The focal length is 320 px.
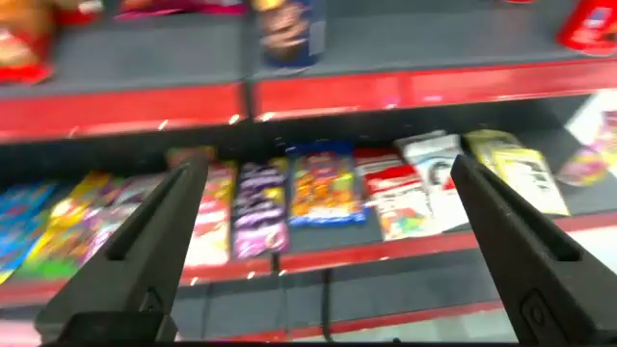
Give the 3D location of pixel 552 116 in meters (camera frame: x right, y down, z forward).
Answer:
(0.685, -0.181, 0.879)

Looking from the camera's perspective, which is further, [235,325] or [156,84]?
[235,325]

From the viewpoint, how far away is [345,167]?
75.4cm

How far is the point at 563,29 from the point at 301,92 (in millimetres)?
339

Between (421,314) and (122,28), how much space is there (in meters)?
1.057

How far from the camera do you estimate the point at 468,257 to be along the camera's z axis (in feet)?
3.603

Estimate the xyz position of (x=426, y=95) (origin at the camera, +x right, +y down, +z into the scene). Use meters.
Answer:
(0.133, -0.096, 0.356)

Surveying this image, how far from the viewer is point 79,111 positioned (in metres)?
0.324

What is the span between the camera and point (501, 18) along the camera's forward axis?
0.432 metres

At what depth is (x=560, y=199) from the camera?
0.731 m

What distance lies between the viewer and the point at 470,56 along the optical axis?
1.160 feet

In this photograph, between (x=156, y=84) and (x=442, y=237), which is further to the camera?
(x=442, y=237)

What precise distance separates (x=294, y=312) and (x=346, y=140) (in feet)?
1.797

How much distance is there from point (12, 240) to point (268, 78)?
696 millimetres

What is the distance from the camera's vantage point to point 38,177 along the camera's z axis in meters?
0.759

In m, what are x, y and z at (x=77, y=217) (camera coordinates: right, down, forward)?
(-0.508, 0.081, 0.675)

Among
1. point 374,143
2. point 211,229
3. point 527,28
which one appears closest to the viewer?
point 527,28

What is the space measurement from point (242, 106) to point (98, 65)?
176 mm

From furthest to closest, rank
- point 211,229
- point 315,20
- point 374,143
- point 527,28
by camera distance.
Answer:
point 374,143
point 211,229
point 527,28
point 315,20

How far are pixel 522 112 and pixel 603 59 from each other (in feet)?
1.806

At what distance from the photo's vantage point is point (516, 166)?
781mm

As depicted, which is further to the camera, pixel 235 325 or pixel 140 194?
pixel 235 325

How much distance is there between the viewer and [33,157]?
2.356 ft
